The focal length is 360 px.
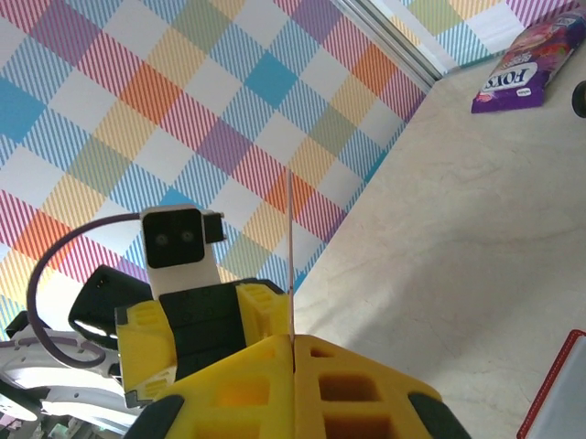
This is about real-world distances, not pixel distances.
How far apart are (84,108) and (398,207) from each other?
612 mm

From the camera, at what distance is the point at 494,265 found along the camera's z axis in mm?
408

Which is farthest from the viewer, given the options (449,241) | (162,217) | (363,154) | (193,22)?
(363,154)

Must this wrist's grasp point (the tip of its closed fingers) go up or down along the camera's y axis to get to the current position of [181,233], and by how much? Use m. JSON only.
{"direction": "up", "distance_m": 0.026}

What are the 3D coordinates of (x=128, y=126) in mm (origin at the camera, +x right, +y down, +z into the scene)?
(-313, -184, 699)

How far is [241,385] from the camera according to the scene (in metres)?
0.07

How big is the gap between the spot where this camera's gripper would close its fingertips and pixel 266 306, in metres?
0.12

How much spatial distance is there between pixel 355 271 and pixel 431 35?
507 millimetres

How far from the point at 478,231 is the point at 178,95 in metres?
0.59

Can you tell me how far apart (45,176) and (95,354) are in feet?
1.46

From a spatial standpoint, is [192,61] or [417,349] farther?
[192,61]

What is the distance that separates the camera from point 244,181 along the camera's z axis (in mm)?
779

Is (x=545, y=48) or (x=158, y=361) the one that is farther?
(x=545, y=48)

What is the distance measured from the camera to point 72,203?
0.69 metres

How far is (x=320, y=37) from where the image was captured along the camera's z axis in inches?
30.88

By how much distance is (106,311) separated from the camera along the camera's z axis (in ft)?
0.97

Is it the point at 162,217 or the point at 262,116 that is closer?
the point at 162,217

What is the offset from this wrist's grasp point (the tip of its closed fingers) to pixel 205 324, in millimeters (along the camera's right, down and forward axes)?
(-60, 38, 159)

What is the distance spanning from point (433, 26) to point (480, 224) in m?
0.46

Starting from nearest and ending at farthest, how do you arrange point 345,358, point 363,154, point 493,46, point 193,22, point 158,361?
1. point 345,358
2. point 158,361
3. point 493,46
4. point 193,22
5. point 363,154

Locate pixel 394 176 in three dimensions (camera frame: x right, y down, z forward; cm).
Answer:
(21.1, -8.8, 71.8)

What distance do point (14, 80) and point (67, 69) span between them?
0.09 metres

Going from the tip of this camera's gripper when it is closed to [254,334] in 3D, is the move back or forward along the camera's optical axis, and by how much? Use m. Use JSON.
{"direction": "forward", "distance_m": 0.127}

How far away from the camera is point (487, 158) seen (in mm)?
524

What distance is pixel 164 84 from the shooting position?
707 mm

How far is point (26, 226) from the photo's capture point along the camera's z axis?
67.2 centimetres

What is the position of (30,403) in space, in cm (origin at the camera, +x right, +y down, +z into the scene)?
(-31.6, 22.4, 43.7)
